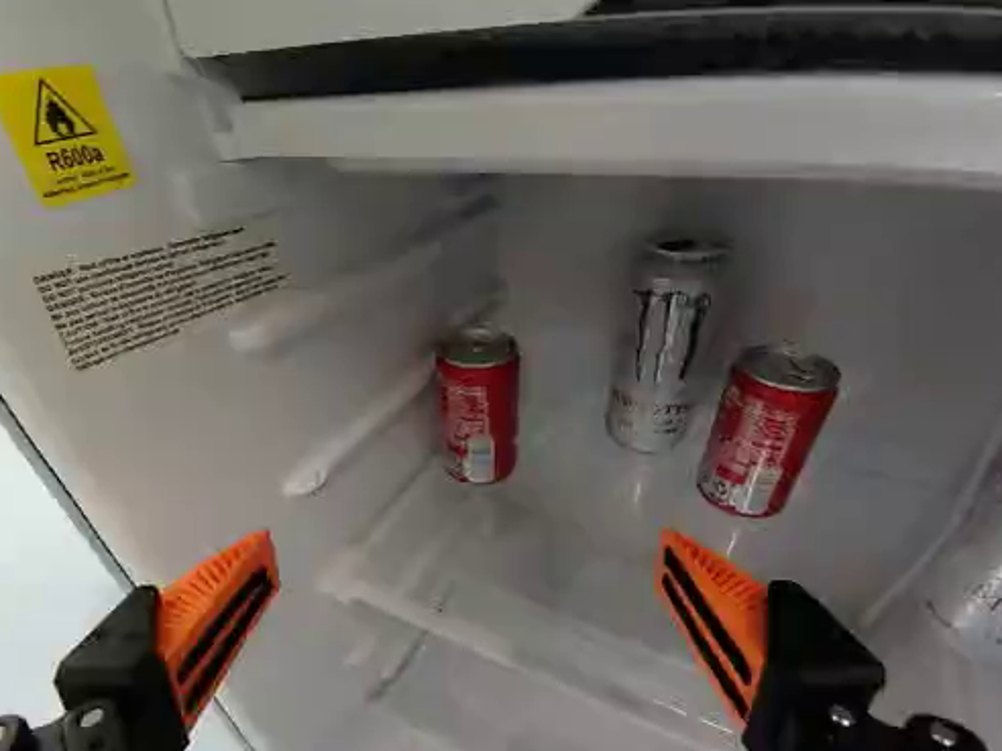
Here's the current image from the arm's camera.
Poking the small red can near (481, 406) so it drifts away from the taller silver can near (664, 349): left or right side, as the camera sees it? right
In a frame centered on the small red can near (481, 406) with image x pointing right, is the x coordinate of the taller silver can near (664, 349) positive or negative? positive
